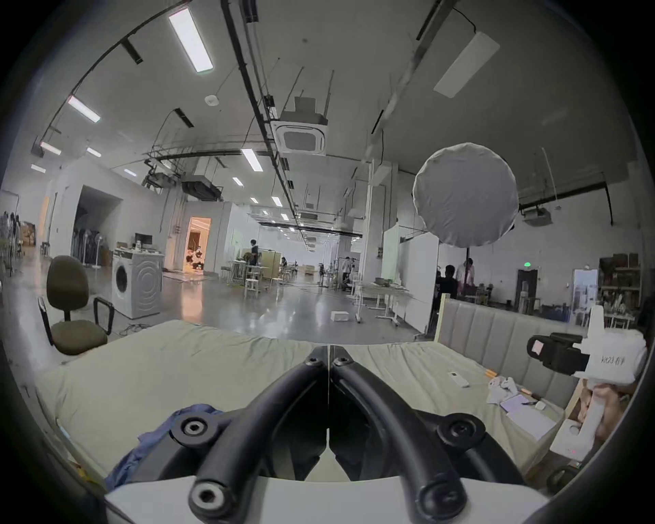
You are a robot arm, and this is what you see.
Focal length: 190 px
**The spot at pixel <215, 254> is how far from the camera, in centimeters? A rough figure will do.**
Depth: 649 centimeters.

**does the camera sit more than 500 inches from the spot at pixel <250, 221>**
no

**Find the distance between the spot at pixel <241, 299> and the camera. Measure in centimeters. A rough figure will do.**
Around 420 centimeters.

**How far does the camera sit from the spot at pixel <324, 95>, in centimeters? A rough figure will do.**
375 centimeters or so.

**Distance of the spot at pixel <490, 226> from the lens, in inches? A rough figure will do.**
It's 44 inches away.

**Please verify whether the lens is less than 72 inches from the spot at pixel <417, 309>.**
no

